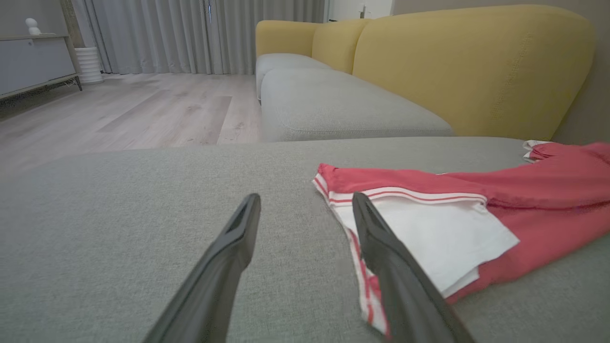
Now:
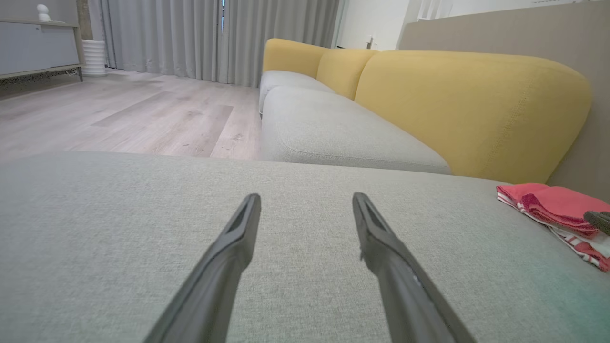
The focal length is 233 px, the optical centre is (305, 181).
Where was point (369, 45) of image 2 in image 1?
[362, 15]
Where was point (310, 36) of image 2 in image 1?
[301, 14]
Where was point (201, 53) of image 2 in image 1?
[192, 46]
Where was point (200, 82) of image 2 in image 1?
[196, 76]
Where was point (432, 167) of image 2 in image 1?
[435, 132]
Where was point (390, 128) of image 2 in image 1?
[389, 98]
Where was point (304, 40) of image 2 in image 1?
[295, 18]
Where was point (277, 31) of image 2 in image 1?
[266, 13]
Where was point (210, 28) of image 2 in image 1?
[198, 19]
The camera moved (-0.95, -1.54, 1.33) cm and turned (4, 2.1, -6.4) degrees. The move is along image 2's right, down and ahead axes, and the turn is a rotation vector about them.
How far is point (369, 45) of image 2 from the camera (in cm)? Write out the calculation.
Match in image 1: (362, 15)
Lens distortion: small
Corrected for the turn = (362, 15) rotated by (-4, -2.1, 6.4) degrees = (367, 46)
Shift in x = 367 - 369 = -2 px, too small to triangulate
Depth ~ 212.3 cm
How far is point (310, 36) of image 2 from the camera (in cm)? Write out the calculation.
Match in image 1: (301, 14)
Lens distortion: small
Corrected for the turn = (301, 14) rotated by (-4, -2.1, 6.4) degrees = (310, 38)
Shift in y = 38 - 36 = 2 px, too small to triangulate
Depth ~ 323.6 cm
